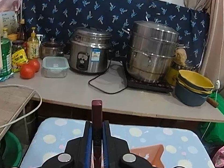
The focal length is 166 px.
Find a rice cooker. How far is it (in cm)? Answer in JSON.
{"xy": [90, 55], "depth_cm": 92.4}
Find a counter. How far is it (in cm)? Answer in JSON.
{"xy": [69, 91], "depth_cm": 79.8}
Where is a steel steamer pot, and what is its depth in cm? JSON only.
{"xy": [151, 55], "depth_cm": 81.6}
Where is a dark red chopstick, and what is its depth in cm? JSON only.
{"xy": [97, 112], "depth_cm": 10.7}
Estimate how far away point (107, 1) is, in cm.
105.1
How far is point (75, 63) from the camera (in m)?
0.958
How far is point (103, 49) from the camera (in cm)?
94.5
